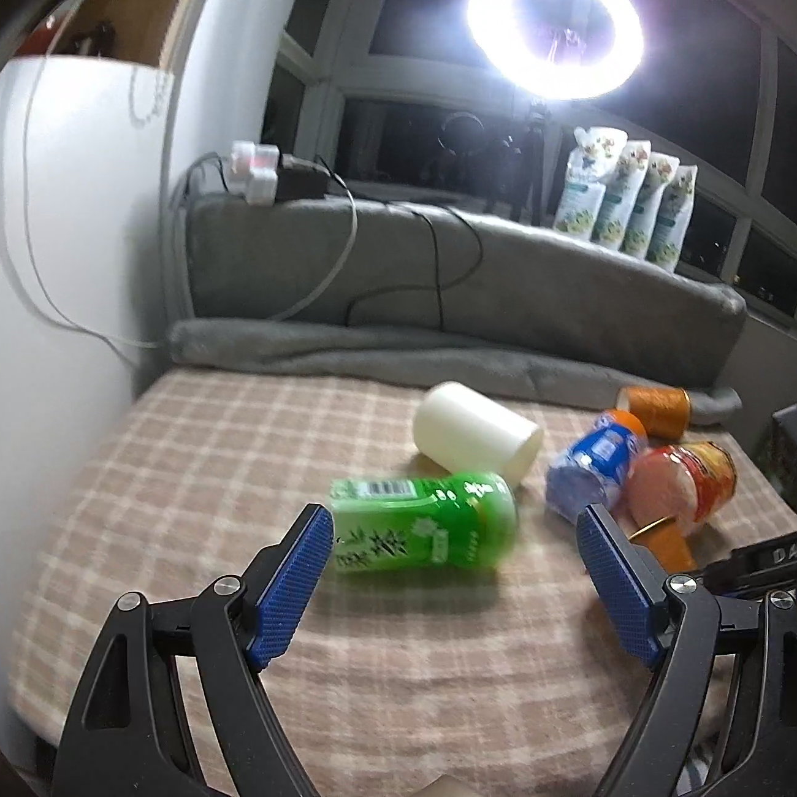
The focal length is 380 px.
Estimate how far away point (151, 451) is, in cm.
26.6
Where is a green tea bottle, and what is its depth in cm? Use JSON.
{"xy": [392, 524], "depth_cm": 21.1}
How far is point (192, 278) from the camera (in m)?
0.384
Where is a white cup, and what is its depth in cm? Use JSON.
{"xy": [463, 430], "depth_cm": 29.5}
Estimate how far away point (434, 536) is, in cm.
21.6
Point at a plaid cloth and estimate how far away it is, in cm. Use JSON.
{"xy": [501, 682], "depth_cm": 18.2}
